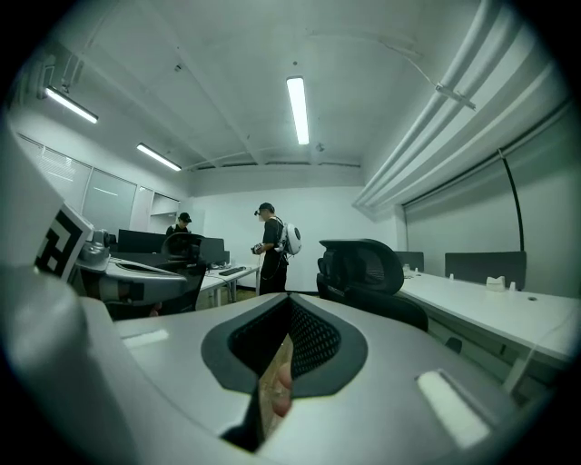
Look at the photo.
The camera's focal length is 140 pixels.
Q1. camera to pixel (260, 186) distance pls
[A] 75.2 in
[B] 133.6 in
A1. B

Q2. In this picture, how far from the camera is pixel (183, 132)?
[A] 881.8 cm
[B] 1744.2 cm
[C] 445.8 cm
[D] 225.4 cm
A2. D

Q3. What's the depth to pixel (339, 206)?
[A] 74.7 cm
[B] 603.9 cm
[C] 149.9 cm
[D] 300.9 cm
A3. D

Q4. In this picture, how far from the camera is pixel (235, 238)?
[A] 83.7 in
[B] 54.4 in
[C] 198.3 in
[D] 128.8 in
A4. D

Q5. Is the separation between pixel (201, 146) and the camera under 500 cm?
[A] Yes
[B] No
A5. A

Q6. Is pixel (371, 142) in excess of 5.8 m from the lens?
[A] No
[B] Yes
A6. A

